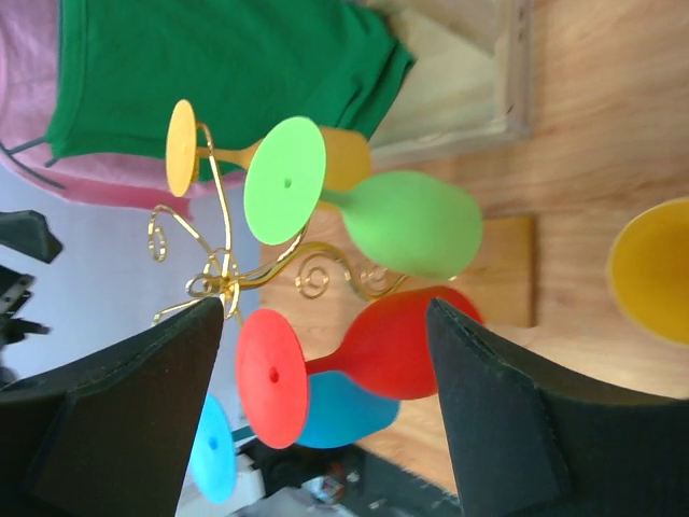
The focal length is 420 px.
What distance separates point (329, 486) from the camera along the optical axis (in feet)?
2.358

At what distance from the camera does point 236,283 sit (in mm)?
318

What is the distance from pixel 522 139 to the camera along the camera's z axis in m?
0.464

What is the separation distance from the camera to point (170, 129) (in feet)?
1.151

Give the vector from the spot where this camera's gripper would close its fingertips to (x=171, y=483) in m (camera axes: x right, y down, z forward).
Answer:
(-0.037, 0.039, -0.042)

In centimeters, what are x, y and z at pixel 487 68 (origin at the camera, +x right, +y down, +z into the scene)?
(17.5, -22.5, 49.9)

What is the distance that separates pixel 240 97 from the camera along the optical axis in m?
0.597

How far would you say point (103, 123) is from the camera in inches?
20.53

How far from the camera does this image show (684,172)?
0.361 m

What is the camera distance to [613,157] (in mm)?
402

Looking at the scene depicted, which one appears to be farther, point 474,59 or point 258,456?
point 258,456

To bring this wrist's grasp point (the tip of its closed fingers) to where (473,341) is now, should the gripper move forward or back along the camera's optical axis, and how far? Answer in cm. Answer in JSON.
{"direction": "back", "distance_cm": 4.6}

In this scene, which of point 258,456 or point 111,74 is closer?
point 111,74

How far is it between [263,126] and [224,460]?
494 millimetres

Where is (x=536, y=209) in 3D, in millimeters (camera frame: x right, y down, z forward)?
(215, -51, 460)

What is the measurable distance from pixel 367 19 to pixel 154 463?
0.623m

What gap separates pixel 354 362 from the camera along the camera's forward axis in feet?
0.878

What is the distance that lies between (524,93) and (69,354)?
83.7cm

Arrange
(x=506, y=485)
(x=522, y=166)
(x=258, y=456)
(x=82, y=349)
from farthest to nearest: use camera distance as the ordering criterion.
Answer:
(x=82, y=349), (x=258, y=456), (x=522, y=166), (x=506, y=485)

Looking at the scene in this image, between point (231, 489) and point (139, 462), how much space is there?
0.699 ft

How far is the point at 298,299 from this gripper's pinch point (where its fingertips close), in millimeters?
664

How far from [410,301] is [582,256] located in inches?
9.29

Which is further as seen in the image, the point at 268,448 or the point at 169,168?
the point at 268,448

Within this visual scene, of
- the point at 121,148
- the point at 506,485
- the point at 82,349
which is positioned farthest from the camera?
the point at 82,349

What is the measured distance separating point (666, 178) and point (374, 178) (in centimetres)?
28.1

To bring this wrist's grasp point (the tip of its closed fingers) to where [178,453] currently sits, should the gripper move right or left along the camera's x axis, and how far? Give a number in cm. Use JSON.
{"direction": "left", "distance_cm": 3.7}

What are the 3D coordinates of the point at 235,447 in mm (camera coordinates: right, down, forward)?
(-69, 125, 271)
